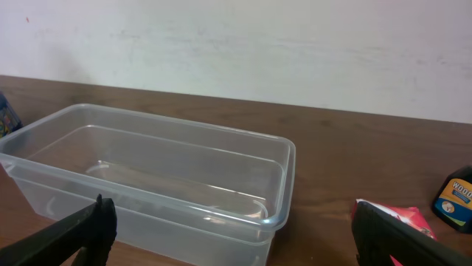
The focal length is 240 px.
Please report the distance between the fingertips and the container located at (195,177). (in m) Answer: 0.260 m
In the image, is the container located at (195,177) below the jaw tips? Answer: no
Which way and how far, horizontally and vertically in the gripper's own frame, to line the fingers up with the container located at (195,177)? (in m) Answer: left: 0.057 m, then down: 0.133 m
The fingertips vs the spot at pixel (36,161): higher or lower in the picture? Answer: lower
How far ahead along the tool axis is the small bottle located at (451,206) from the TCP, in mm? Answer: 160 mm
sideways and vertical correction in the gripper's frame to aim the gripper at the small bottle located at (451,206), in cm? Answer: right: 26.9 cm, then down: 13.5 cm
